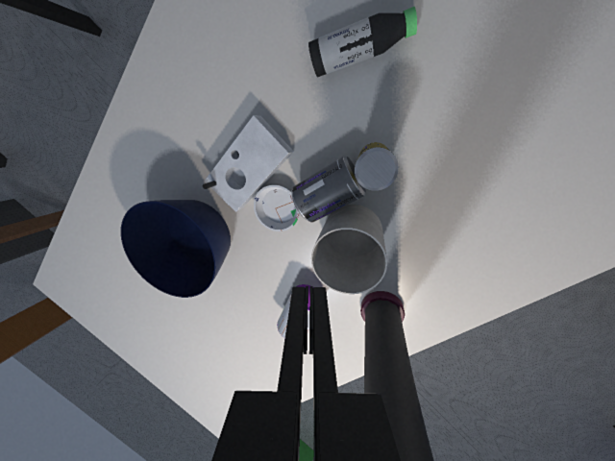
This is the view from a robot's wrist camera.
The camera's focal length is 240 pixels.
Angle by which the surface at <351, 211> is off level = 89°
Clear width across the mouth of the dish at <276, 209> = 86 mm
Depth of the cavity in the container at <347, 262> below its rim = 122 mm
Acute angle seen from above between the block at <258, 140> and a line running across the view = 45°
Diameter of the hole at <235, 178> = 42 mm
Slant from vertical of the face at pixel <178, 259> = 16°
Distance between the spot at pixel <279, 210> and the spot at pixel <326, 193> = 138 mm
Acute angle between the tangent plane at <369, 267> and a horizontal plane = 90°
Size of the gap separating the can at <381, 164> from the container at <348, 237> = 59 mm
